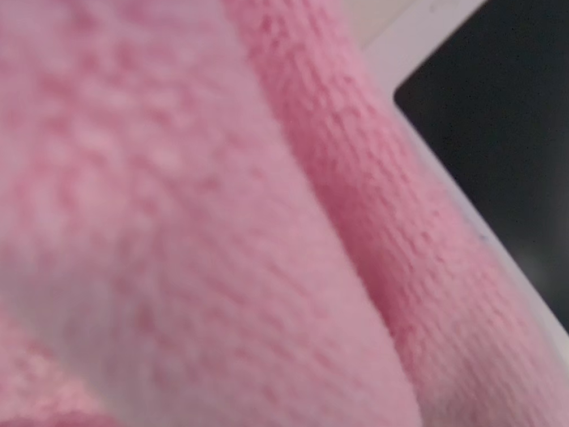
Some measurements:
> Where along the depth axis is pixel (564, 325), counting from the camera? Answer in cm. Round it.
8 cm
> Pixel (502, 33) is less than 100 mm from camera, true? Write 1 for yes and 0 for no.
1
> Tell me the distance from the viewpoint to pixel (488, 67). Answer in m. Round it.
0.06 m
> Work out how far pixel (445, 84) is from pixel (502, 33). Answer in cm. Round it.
1 cm
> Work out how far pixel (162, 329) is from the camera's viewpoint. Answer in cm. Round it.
7 cm
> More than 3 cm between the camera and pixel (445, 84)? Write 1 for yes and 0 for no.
1
